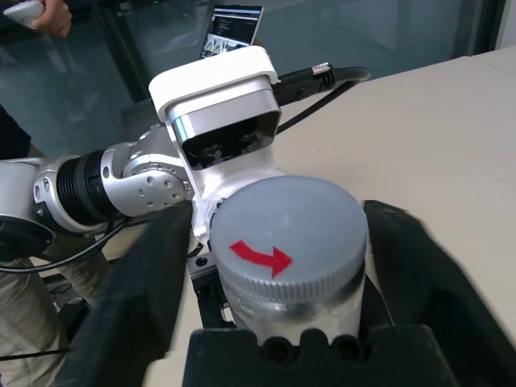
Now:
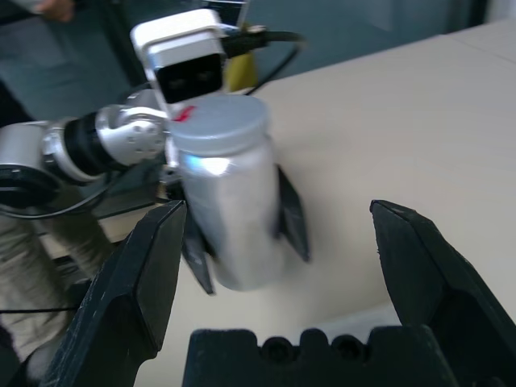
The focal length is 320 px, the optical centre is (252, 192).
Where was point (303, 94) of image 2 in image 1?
[319, 117]
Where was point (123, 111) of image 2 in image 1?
[134, 158]
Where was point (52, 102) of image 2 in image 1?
[50, 115]
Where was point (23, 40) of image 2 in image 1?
[21, 51]
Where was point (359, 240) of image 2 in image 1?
hidden
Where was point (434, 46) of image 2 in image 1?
[455, 68]
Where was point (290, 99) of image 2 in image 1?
[305, 122]
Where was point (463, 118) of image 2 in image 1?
[503, 153]
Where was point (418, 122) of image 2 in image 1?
[452, 156]
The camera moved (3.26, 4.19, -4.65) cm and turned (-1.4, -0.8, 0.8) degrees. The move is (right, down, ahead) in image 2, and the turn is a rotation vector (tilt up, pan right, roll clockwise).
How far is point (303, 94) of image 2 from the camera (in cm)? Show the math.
Same point in image 1: (319, 117)
Lens distortion: small
Without the rotation = (319, 117) rotated by (1.4, 0.8, -0.8) degrees = (323, 107)
Disparity in x = 323 − 303 = 20 px
Pixels from centre = 323 − 252 = 71 px
Depth = (focal length × move right − pixels from centre × move ahead) ÷ disparity = (320 × 3.26 − 71 × (-4.65)) ÷ 20 = (1043.2 − (-330.15)) ÷ 20 = 1373.35 ÷ 20 = 68.7 cm
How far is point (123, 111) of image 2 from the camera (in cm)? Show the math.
Same point in image 1: (134, 158)
Lens distortion: small
Without the rotation = (134, 158) rotated by (1.4, 0.8, -0.8) degrees = (138, 152)
Disparity in y = 152 − 111 = 41 px
Pixels from centre = 152 − 192 = -40 px
Depth = (focal length × move down − pixels from centre × move ahead) ÷ disparity = (320 × 4.19 − (-40) × (-4.65)) ÷ 41 = (1340.8 − 186) ÷ 41 = 1154.8 ÷ 41 = 28.2 cm
